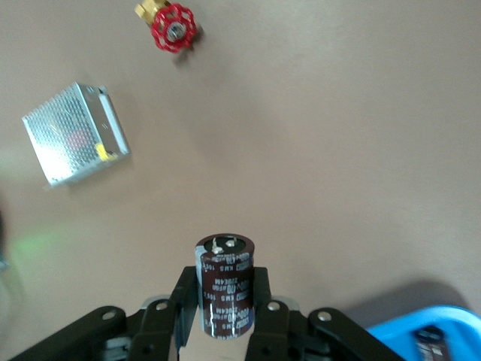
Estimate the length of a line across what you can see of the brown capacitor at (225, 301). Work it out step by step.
True size ≈ 5.2 cm
Edge pixels: (225, 234), (225, 339)
Apparent size = 339 − 234 = 105 px
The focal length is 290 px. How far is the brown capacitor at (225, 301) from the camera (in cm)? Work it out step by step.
Distance = focal length × true size ÷ apparent size = 290 × 5.2 ÷ 105 = 14.4 cm
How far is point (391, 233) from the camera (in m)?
0.305
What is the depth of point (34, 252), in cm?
47.4
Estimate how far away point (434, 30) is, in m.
0.268
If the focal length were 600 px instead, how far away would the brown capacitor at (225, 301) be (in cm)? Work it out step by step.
Distance = focal length × true size ÷ apparent size = 600 × 5.2 ÷ 105 = 29.7 cm
